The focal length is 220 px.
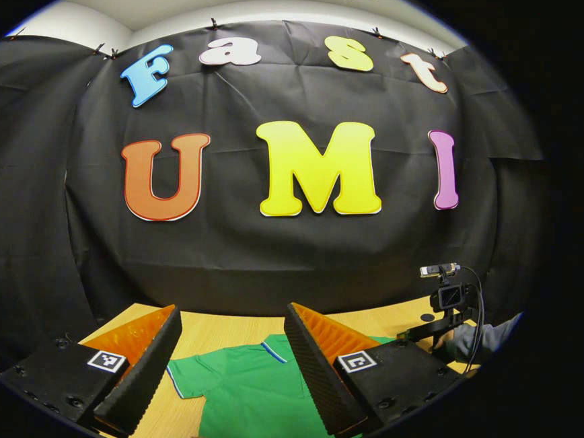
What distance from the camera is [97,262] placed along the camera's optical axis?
50.7cm

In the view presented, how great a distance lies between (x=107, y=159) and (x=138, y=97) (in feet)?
1.058

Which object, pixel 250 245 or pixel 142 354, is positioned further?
pixel 250 245

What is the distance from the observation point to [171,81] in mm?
567

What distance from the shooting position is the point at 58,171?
0.416 m

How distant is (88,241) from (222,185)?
1.799 feet

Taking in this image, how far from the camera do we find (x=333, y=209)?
58.3 cm

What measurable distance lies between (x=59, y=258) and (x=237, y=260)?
25.90 inches

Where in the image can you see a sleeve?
(490, 335)

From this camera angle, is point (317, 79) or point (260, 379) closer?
point (260, 379)

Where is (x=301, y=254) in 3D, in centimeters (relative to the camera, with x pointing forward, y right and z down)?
(57.1, 2.7, 10.7)

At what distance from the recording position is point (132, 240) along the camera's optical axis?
0.532 metres

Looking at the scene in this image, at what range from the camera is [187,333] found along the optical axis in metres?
0.437

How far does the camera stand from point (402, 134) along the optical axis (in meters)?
0.613

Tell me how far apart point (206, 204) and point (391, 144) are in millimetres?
613

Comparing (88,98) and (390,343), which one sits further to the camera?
(88,98)

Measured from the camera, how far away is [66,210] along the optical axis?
453mm

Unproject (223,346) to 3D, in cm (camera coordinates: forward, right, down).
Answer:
(40.7, -14.1, 34.7)
